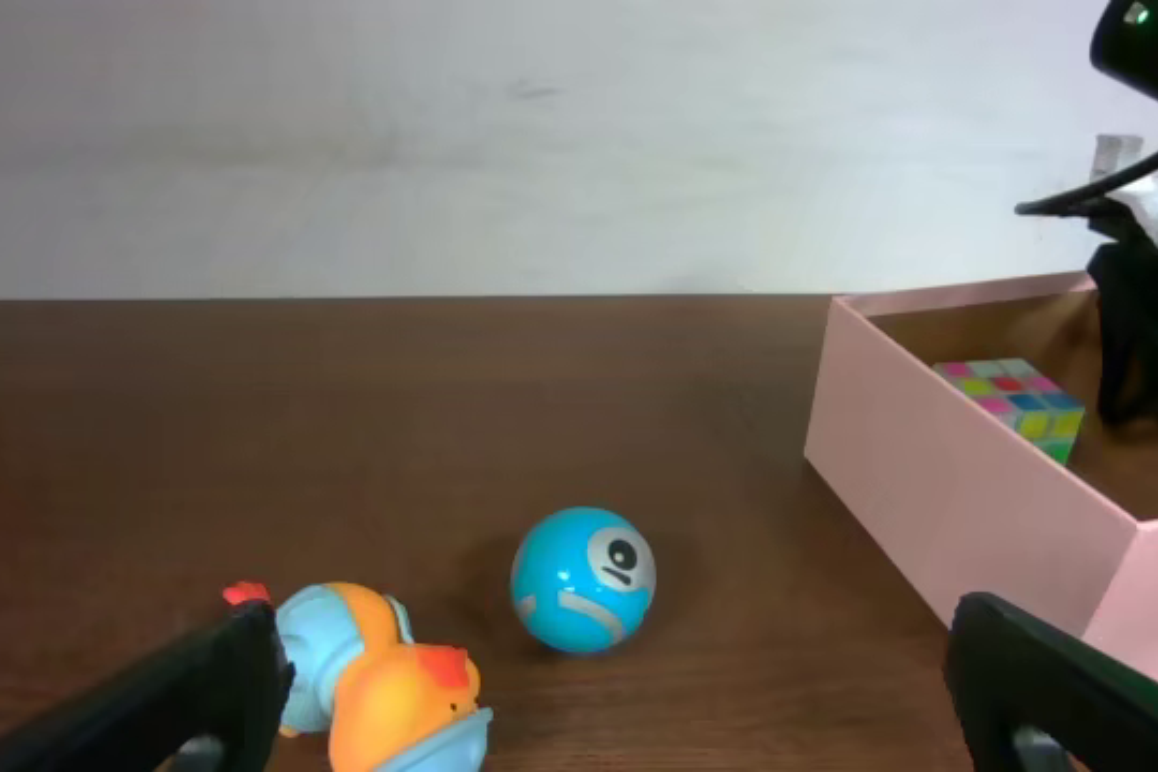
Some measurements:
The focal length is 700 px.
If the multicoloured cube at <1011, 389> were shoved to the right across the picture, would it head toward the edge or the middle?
The edge.

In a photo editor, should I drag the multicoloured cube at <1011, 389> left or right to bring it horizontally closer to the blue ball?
Left.

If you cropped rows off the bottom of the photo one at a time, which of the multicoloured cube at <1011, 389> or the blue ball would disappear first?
The blue ball.

